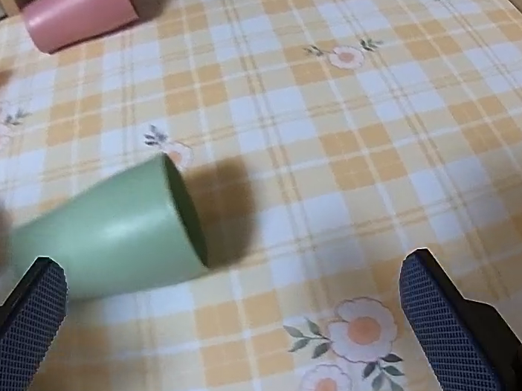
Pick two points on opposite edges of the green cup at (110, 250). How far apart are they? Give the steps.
Physical size ≈ 6.0 cm
Endpoints: (83, 192), (130, 291)
Size in pixels = √((130 - 83)² + (291 - 192)²) = 110 px
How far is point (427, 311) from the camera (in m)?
0.095
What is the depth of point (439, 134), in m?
0.306
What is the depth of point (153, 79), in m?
0.389
